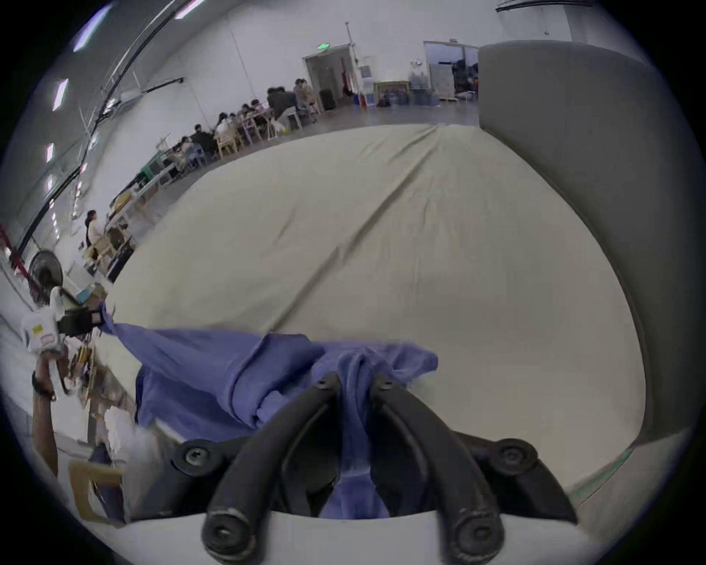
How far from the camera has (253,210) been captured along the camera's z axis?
0.58m

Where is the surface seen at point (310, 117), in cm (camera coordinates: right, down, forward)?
(-105.9, -408.3, 403.2)

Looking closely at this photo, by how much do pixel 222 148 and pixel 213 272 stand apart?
231.17 inches

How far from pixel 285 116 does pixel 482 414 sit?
17.454ft

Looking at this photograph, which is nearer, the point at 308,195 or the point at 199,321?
the point at 199,321

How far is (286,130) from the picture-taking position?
3753 mm

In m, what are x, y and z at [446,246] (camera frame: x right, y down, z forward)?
(0.167, -0.066, 0.348)

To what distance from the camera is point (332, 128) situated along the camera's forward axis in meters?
3.38

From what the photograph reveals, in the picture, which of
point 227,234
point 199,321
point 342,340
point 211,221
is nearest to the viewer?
point 342,340

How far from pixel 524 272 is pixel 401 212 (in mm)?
274

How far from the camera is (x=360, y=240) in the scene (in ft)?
1.29

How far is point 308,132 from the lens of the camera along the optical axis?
3557mm

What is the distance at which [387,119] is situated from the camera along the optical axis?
3321 millimetres

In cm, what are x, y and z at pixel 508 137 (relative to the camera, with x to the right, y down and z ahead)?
(66.1, -61.7, 57.9)

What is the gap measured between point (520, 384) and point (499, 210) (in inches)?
14.50

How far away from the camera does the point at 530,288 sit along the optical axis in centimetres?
26.4

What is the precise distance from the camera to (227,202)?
27.08 inches

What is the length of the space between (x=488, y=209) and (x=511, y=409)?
15.81 inches

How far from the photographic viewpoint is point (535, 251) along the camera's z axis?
0.30m

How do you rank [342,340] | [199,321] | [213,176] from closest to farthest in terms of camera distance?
1. [342,340]
2. [199,321]
3. [213,176]

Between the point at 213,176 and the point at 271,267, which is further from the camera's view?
the point at 213,176

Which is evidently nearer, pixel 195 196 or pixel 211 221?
pixel 211 221

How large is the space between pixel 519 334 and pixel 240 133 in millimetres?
6324
